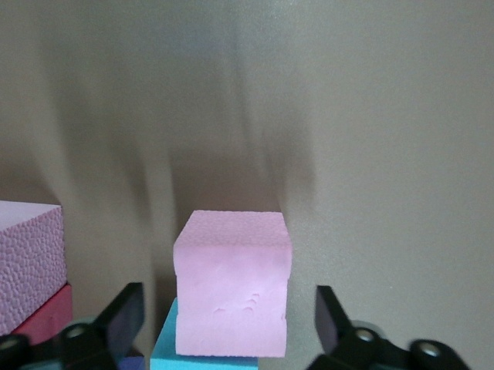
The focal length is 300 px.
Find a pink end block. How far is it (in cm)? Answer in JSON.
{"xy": [231, 293], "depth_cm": 14.5}
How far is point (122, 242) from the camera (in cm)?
20.8
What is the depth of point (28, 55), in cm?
18.3
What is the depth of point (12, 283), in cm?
16.4
